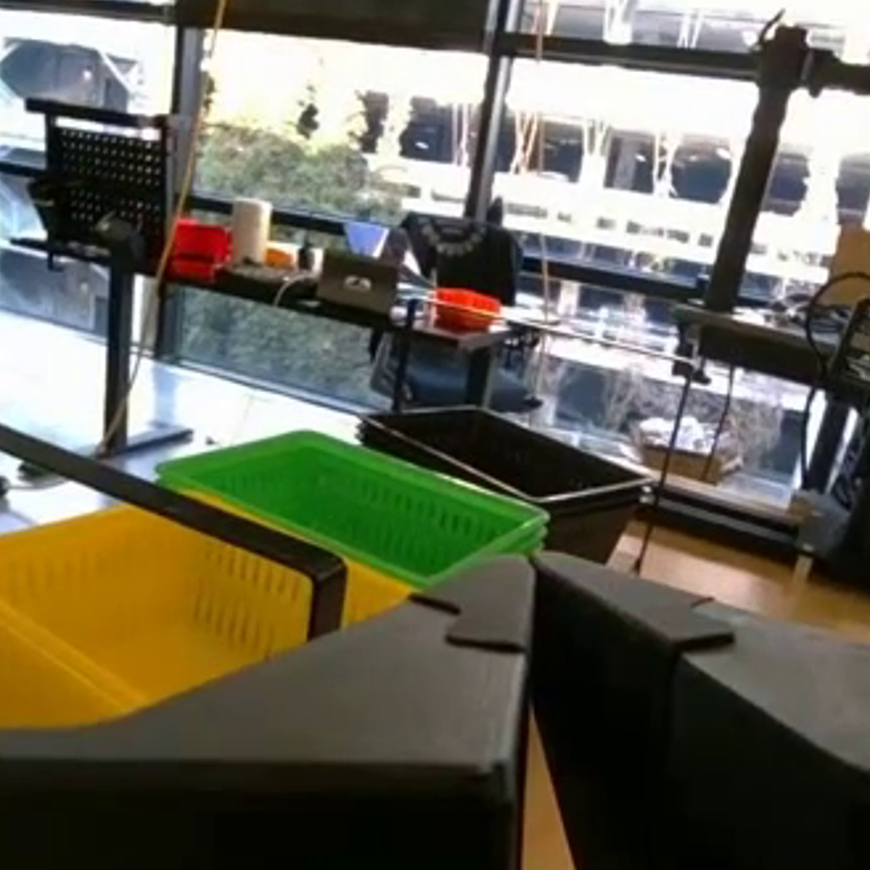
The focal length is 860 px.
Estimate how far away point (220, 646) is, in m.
0.39
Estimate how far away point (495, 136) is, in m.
3.11
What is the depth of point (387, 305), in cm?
227.2
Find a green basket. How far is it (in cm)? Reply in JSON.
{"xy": [360, 503], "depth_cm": 47.8}
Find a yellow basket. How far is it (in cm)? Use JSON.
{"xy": [101, 609], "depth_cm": 36.2}
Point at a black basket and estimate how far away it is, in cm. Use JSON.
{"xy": [572, 498], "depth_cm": 48.6}
